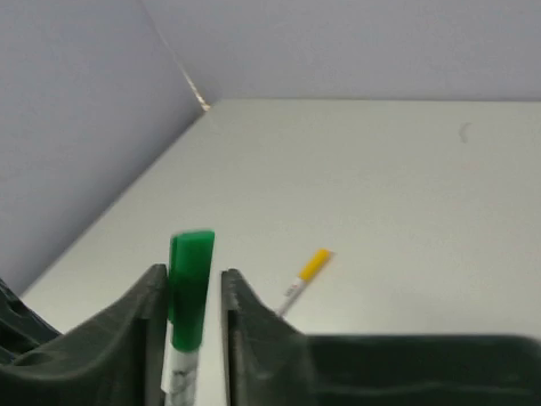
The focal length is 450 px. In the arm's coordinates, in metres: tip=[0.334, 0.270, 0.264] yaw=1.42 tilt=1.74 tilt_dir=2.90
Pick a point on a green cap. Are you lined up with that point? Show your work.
Green cap: pixel (191, 248)
Going straight down, the gripper lands at: (204, 272)
Offset right in the image ≈ 0.002 m
Offset up in the image ≈ -0.002 m
Image right, in the arm's axes = (cos(yaw), sin(yaw)) = (cos(1.42), sin(1.42)) = (0.150, 0.989)
Image up, in the arm's axes = (-sin(yaw), cos(yaw)) = (-0.989, 0.150)
Move = offset right * image right + offset up * image up = 0.002 * (0.150, 0.989) + (-0.002) * (-0.989, 0.150) = (0.002, 0.002) m
Target = tip + move = (0.334, 0.270) + (0.002, 0.002) = (0.336, 0.272) m
Distance to move = sqrt(0.002^2 + 0.002^2) = 0.003 m
Lined up (within 0.02 m)? 0.003 < 0.02, so yes
